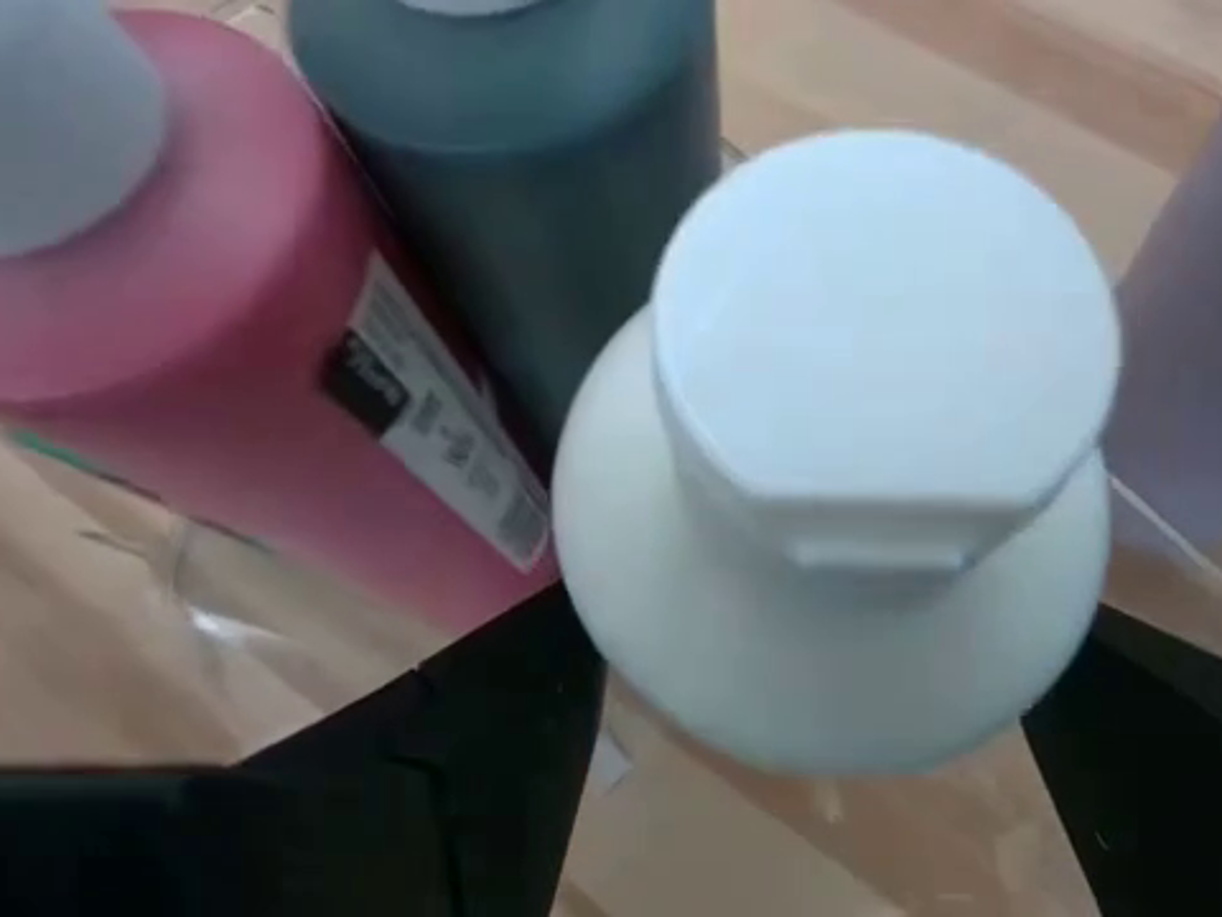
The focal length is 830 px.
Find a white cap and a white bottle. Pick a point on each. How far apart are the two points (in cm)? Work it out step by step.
White cap: at (887, 424), depth ≈ 4.9 cm
White bottle: at (836, 495), depth ≈ 4.8 cm
Offset in the image plane ≈ 0.5 cm
Depth offset = 4.9 − 4.8 = 0.1 cm
Straight-line distance = √(offset in the image plane² + depth offset²) = √(0.5² + 0.1²) = 0.5 cm
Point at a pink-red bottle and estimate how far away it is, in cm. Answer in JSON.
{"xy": [174, 317], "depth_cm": 8.0}
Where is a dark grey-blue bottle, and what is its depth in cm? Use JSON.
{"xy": [523, 110], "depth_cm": 8.7}
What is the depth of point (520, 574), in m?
0.185
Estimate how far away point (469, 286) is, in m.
0.113
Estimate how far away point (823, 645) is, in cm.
6.7
